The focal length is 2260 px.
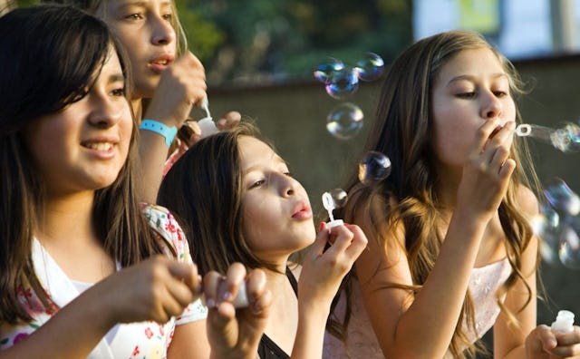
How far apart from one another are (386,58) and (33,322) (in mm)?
29617

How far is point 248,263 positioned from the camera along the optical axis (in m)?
5.27

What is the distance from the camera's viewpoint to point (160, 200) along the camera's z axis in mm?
5492

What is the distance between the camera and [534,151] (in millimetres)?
11203

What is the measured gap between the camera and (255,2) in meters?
34.7

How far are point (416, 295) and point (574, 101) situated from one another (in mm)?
6884

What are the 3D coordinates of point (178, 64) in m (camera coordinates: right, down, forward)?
(-0.28, -0.29, 5.68)

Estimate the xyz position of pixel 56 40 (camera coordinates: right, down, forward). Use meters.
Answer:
(-0.43, -0.26, 4.18)

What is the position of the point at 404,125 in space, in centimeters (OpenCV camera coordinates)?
(31, -14, 601)

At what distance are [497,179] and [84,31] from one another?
1.21m

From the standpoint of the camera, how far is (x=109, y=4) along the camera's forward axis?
239 inches

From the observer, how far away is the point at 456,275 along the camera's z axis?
5.21 meters

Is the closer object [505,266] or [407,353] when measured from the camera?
[407,353]

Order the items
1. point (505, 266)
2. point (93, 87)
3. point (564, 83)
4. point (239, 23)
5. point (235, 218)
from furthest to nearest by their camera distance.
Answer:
1. point (239, 23)
2. point (564, 83)
3. point (505, 266)
4. point (235, 218)
5. point (93, 87)

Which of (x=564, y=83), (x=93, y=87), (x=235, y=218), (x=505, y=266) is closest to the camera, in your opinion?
(x=93, y=87)

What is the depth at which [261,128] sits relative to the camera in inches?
529

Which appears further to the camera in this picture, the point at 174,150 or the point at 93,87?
the point at 174,150

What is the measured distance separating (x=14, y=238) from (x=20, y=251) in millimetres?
33

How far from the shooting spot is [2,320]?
4.03 m

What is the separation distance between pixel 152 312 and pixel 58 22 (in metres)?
0.94

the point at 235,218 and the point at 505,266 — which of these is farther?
the point at 505,266

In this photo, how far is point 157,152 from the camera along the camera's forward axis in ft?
18.3

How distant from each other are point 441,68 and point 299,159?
7.26 meters
